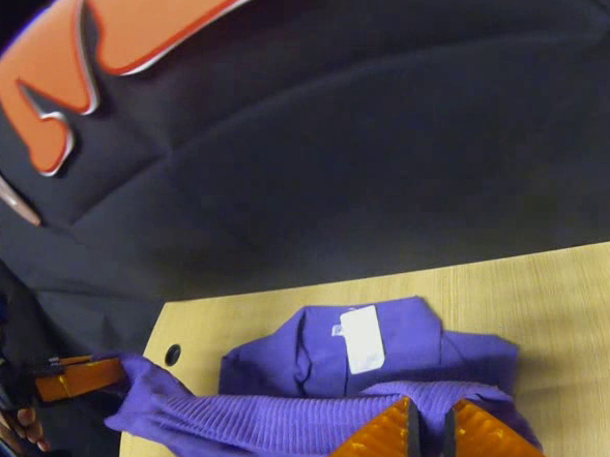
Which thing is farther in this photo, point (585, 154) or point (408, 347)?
point (408, 347)

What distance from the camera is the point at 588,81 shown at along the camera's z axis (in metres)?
0.126

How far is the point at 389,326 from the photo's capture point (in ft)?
1.203

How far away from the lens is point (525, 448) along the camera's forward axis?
0.065 metres

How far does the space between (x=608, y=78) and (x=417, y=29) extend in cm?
12.0

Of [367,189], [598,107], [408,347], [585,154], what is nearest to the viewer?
[598,107]

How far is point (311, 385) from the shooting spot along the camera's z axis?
36.5 cm

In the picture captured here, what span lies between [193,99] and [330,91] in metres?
0.092

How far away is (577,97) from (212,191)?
0.294m

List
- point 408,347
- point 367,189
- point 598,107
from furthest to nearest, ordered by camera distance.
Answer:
point 408,347, point 367,189, point 598,107

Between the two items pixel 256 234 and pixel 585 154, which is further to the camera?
pixel 256 234

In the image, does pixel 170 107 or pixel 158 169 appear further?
pixel 158 169

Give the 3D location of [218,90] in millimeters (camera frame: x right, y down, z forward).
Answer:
(-63, -98, 193)

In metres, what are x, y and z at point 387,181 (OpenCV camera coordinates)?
(0.064, -0.043, 0.255)

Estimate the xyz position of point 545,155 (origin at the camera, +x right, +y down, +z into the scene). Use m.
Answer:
(0.168, -0.067, 0.191)

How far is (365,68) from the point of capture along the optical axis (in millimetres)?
167

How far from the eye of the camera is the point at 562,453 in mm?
157

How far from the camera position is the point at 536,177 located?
21.3 centimetres

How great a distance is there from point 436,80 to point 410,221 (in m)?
0.172

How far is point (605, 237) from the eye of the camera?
271 mm

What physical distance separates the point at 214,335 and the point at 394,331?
33.6cm

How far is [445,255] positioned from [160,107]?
1.137ft

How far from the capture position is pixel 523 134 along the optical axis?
0.181 m
